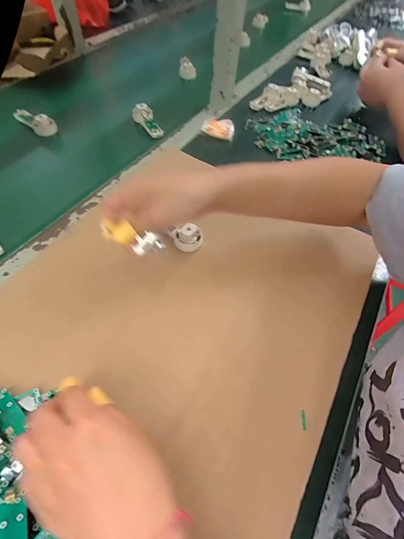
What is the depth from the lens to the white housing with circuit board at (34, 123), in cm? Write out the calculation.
Edges: (18, 109), (53, 135)
True size across the line of sight ≈ 8.7 cm
Size in pixels = √((53 - 18)² + (135 - 109)²) = 44 px
Focal length ≈ 270 px
Distance = focal length × true size / size in pixels = 270 × 8.7 / 44 = 53.4 cm
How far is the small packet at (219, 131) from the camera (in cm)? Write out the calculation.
Edges: (202, 125), (234, 132)
True size across the line of sight ≈ 6.6 cm
Size in pixels = √((234 - 202)² + (132 - 125)²) = 33 px
Distance = focal length × true size / size in pixels = 270 × 6.6 / 33 = 54.0 cm
